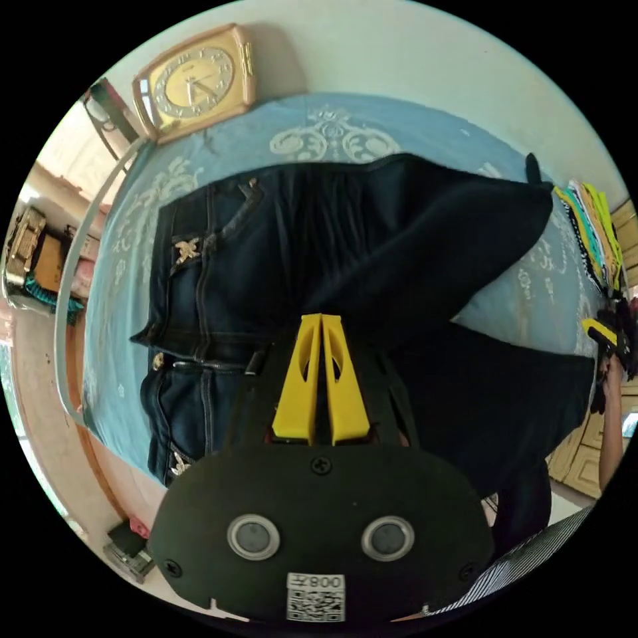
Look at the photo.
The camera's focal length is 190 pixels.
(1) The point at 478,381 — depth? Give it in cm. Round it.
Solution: Roughly 18 cm
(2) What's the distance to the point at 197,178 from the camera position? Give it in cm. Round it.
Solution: Roughly 23 cm
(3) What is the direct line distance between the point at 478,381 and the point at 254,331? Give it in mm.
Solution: Roughly 272 mm
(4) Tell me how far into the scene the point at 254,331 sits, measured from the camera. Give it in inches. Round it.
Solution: Roughly 7 in
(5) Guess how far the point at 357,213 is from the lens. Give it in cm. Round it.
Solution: Roughly 21 cm
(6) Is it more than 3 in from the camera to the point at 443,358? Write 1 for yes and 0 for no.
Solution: 1
